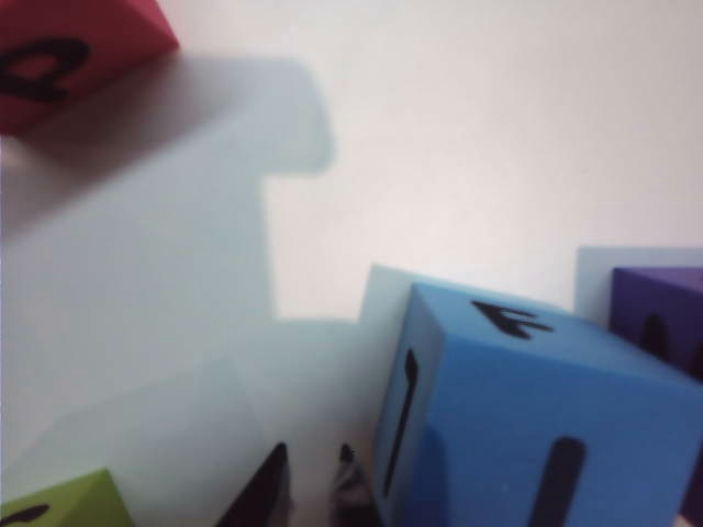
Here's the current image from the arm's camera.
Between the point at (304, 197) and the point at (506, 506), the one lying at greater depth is the point at (304, 197).
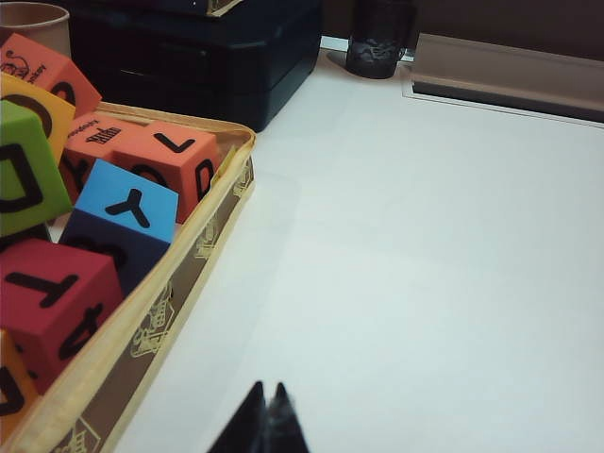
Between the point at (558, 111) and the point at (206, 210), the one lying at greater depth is the point at (558, 111).
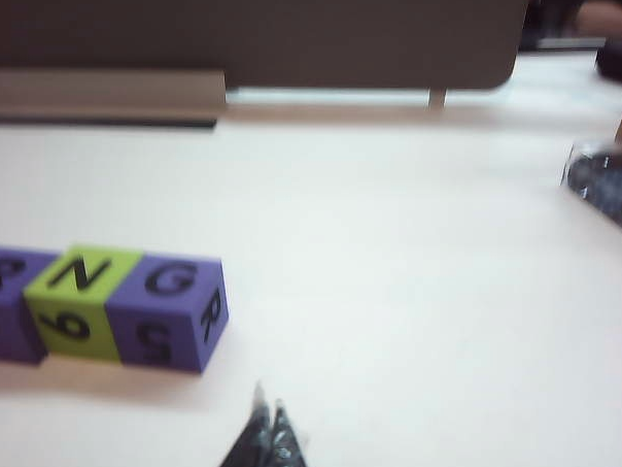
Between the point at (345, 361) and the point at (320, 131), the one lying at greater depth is the point at (320, 131).
